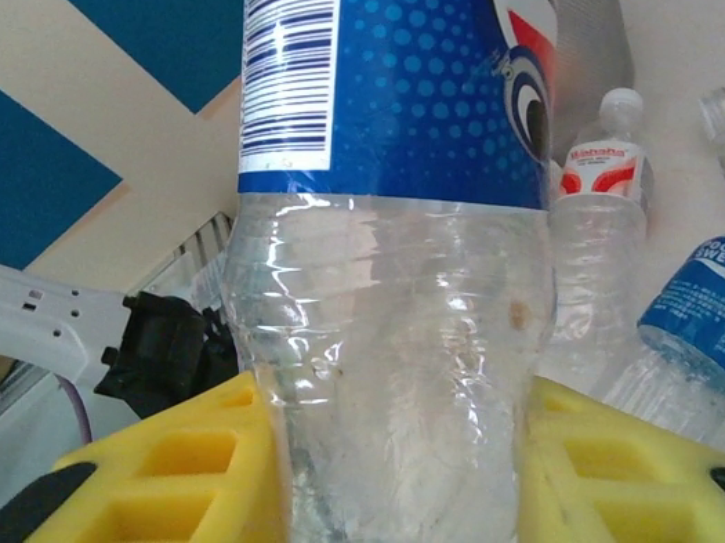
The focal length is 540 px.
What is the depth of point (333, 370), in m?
0.070
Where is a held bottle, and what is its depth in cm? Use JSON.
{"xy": [385, 156], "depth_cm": 7.0}
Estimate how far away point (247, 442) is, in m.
0.069
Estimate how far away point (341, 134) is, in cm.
7.1
